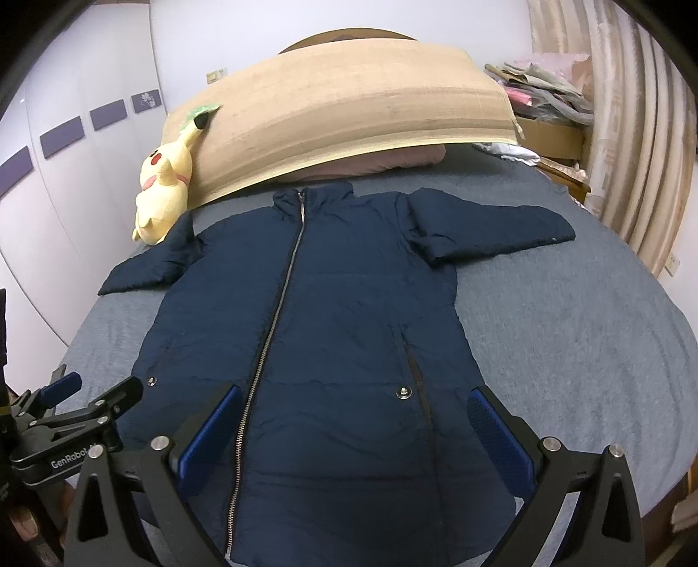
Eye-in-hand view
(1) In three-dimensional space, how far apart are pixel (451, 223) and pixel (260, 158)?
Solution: 56.7 centimetres
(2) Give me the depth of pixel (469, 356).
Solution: 26.5 centimetres
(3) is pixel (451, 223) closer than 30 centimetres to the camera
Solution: no
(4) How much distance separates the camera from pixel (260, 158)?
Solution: 64.4 centimetres
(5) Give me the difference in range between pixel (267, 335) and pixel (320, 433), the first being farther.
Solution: 10.8 centimetres
